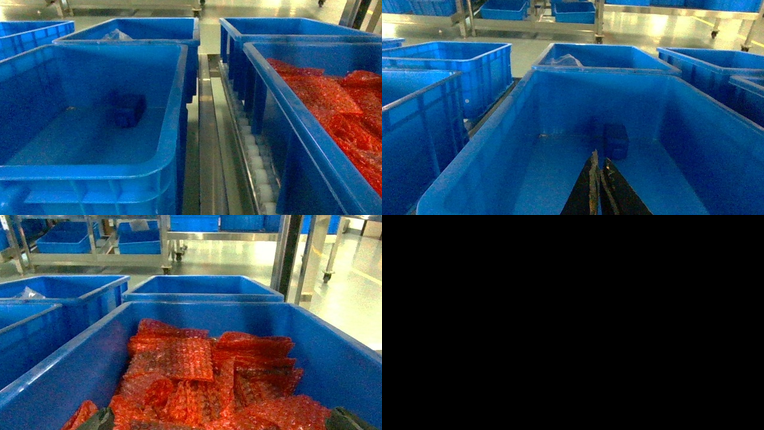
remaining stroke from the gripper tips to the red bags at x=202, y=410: 7.1 inches.
